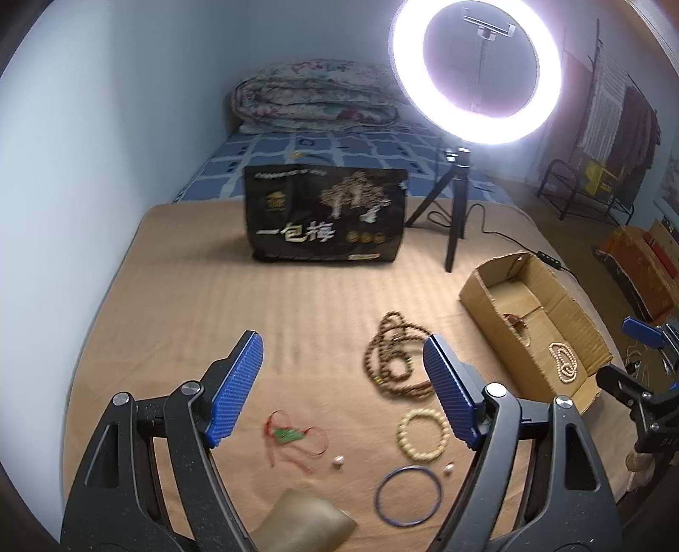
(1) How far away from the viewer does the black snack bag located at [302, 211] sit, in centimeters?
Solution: About 37.0 centimeters from the camera.
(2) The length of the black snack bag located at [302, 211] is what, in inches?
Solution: About 9.2 inches, I think.
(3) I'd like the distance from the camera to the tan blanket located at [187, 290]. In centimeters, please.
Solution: It's roughly 34.7 centimeters from the lens.
